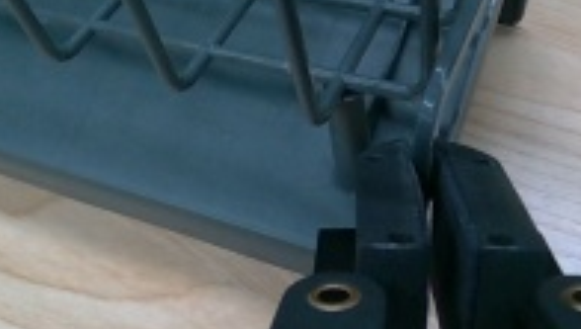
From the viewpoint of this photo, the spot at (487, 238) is 74 mm away.
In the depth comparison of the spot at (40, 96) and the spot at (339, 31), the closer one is the spot at (339, 31).
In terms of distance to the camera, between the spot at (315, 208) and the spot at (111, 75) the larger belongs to the spot at (111, 75).
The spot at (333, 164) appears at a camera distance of 130 mm.
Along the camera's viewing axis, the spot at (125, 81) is 164 mm out.
